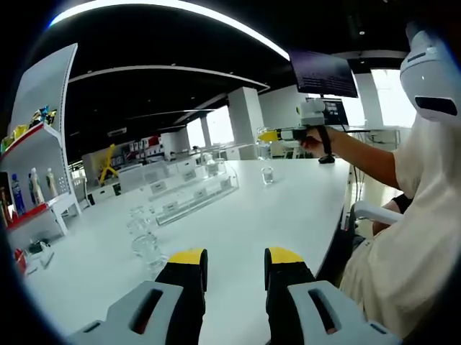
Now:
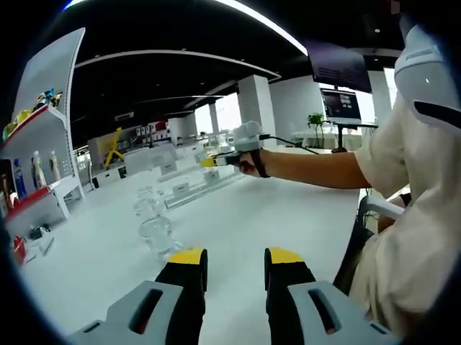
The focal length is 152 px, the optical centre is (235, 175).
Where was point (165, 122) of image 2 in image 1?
[158, 137]
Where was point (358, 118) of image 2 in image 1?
[345, 124]
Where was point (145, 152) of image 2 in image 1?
[138, 168]
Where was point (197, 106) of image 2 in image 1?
[189, 120]
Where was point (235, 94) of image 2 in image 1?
[225, 107]
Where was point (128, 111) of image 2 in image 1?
[121, 126]
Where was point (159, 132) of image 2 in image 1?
[152, 147]
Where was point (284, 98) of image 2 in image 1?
[274, 108]
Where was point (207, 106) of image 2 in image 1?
[198, 119]
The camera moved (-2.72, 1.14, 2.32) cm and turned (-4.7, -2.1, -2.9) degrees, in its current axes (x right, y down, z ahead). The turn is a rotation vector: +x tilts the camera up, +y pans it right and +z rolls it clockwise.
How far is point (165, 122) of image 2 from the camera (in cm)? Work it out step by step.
Match in image 1: (158, 137)
Lens distortion: too large to triangulate
Estimated depth ≈ 535.6 cm
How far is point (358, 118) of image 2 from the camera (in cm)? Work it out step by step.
Match in image 1: (345, 124)
Lens distortion: too large to triangulate
Estimated depth ≈ 78.5 cm
